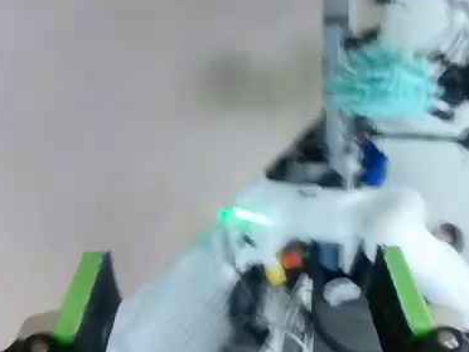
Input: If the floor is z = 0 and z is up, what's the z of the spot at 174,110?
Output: 0.0 cm
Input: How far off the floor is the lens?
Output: 26.8 cm
